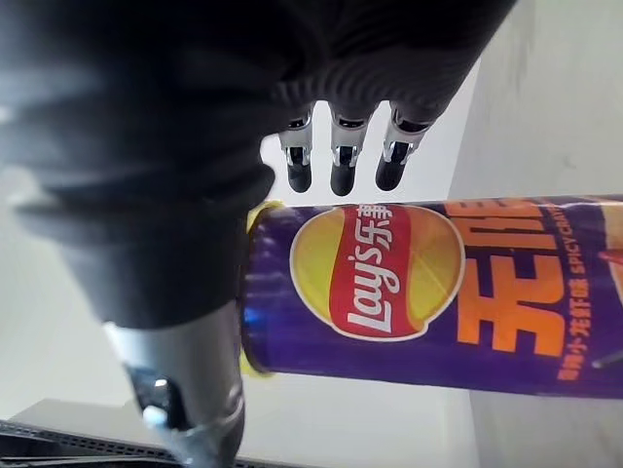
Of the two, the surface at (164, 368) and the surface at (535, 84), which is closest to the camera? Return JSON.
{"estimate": "surface at (164, 368)"}

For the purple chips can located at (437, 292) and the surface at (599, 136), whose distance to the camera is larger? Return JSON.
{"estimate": "surface at (599, 136)"}

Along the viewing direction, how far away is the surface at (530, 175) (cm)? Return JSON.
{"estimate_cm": 32.4}

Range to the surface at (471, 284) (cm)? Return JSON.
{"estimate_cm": 7.8}

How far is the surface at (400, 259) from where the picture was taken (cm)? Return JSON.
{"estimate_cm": 8.3}

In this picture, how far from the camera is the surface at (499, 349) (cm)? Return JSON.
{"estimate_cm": 7.5}

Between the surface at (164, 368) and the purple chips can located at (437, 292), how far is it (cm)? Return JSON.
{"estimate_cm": 6.9}

